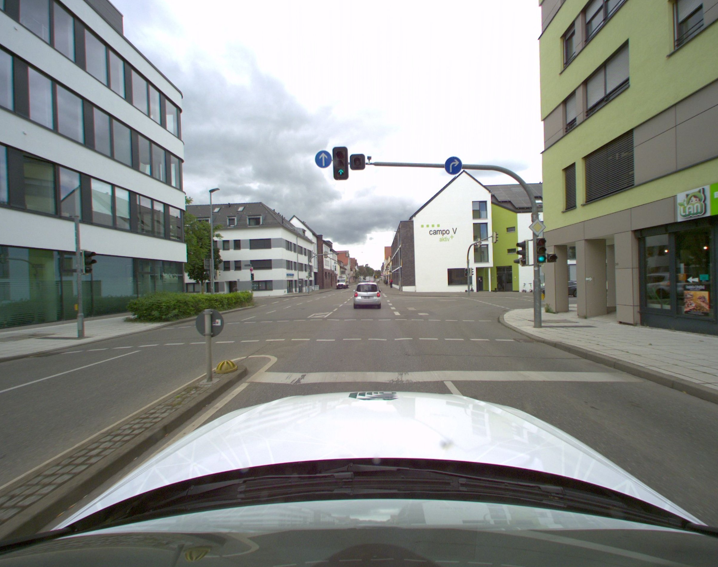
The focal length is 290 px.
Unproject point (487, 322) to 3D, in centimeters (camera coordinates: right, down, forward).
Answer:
(511, 151, 1141)

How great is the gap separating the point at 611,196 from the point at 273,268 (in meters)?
35.5

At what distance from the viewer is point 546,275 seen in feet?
46.8

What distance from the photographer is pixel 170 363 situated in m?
6.31

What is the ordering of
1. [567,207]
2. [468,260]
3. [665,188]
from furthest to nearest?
1. [468,260]
2. [567,207]
3. [665,188]

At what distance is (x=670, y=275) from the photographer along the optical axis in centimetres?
839

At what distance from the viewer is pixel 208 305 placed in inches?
697

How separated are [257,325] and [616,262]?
527 inches

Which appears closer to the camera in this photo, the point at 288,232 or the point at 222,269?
the point at 222,269

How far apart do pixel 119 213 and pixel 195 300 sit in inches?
243

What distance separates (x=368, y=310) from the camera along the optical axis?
16.1 meters

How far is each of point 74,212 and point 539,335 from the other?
24146 mm

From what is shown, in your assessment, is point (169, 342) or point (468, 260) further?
point (468, 260)

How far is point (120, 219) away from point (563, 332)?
2220 centimetres

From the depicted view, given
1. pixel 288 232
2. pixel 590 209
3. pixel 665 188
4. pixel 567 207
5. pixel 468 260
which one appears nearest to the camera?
pixel 665 188

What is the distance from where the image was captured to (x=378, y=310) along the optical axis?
53.0ft

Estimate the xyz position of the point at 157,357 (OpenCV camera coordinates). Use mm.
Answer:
(-4630, 1691, 6853)

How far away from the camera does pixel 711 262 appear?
728 cm

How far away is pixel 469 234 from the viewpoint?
38.4m

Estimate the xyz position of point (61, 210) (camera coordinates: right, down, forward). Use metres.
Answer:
(-13.22, -3.23, 13.37)

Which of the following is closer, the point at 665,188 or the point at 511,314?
the point at 665,188

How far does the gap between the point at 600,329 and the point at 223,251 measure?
40356 millimetres

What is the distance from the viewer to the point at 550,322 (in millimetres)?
10533
